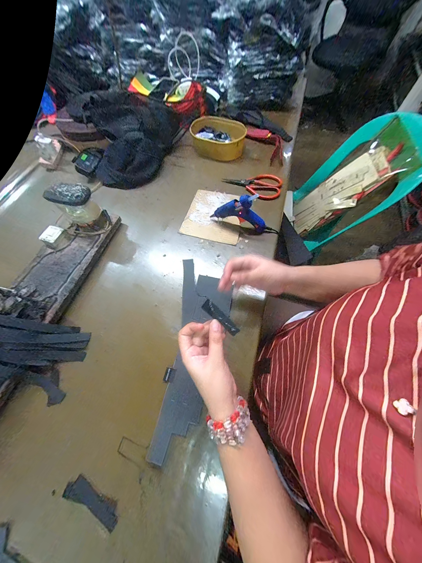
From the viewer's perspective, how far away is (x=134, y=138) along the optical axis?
0.547m

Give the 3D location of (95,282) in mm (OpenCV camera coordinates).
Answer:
(-276, 2, 431)

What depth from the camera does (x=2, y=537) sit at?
25.9cm

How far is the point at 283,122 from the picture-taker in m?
0.692

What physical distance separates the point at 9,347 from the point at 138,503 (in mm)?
341

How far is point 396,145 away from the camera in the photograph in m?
0.564

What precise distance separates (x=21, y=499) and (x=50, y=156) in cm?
85.3

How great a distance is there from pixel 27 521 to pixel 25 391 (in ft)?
0.587

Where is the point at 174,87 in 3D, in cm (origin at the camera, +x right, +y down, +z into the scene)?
(-13.2, -69.2, 64.3)

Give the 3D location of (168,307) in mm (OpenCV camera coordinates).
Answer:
(-96, 59, 403)

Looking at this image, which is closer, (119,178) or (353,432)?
(353,432)

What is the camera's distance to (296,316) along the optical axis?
48.6 cm

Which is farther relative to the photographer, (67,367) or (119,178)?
(119,178)

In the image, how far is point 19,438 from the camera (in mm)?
306

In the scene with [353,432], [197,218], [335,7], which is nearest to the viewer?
[353,432]

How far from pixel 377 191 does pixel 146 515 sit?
38.08 inches

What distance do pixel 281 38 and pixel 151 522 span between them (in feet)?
3.684

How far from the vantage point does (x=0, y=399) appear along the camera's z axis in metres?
0.311

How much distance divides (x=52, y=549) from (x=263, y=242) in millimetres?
630

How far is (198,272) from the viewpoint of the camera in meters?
0.433

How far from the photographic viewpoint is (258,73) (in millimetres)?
602

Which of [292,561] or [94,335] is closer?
[292,561]

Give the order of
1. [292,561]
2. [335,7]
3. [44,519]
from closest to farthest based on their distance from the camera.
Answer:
1. [292,561]
2. [44,519]
3. [335,7]
